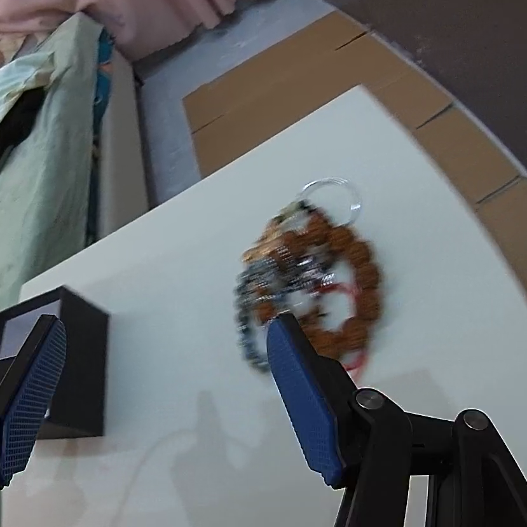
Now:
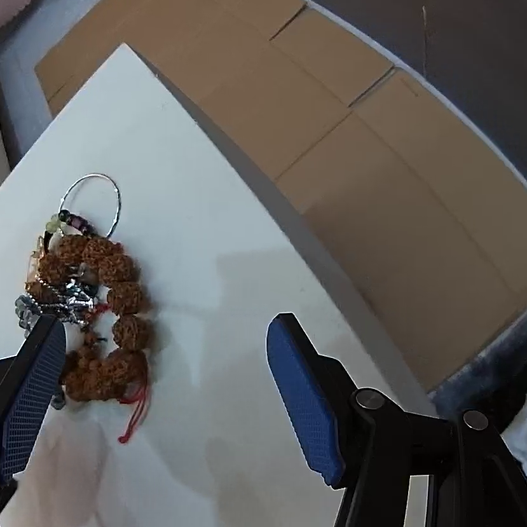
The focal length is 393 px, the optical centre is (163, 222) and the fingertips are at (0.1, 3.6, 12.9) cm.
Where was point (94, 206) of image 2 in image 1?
[328, 205]
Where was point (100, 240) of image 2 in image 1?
[345, 229]
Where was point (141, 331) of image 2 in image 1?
[376, 306]
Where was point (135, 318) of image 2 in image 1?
[373, 294]
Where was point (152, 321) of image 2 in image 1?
[384, 301]
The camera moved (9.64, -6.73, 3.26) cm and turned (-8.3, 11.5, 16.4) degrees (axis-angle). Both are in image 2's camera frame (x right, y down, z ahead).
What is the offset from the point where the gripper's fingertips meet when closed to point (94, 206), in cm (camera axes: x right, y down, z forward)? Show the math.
Match in image 1: (328, 205)
Lens distortion: too large to triangulate
Estimated depth ≈ 24.7 cm
Right of the camera = (x - centre x) · depth / focal length = (94 - 163) · 24.7 / 393 = -4.3 cm
Down from the camera = (y - centre y) · depth / focal length = (206 - 222) · 24.7 / 393 = -1.0 cm
From the fingertips = (right, down, depth) - fingertips = (-4.3, -1.0, 24.7) - (0.1, 3.6, 12.9) = (-4.4, -4.6, 11.8) cm
Between the fingers? no
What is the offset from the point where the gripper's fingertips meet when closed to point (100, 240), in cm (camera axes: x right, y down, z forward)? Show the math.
Match in image 1: (345, 229)
Lens distortion: too large to triangulate
Estimated depth ≈ 21.5 cm
Right of the camera = (x - centre x) · depth / focal length = (100 - 163) · 21.5 / 393 = -3.4 cm
Down from the camera = (y - centre y) · depth / focal length = (240 - 222) · 21.5 / 393 = 1.0 cm
From the fingertips = (right, down, depth) - fingertips = (-3.4, 1.0, 21.5) - (0.1, 3.6, 12.9) = (-3.5, -2.6, 8.6) cm
Between the fingers? no
